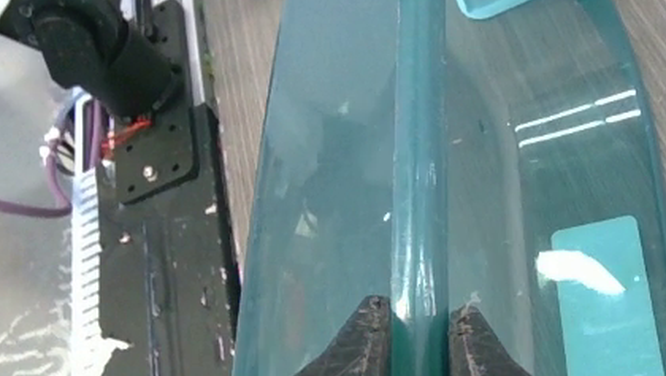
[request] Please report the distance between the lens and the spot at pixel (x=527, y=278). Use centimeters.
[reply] 36.6 centimeters
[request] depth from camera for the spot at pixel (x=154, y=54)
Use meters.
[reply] 0.562 meters
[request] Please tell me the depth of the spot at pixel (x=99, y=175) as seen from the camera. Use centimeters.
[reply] 57.6 centimeters
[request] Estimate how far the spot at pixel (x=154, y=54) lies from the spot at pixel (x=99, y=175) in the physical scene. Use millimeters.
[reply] 105 millimeters
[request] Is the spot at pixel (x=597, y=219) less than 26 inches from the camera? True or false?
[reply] true
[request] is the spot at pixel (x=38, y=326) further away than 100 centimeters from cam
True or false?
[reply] false
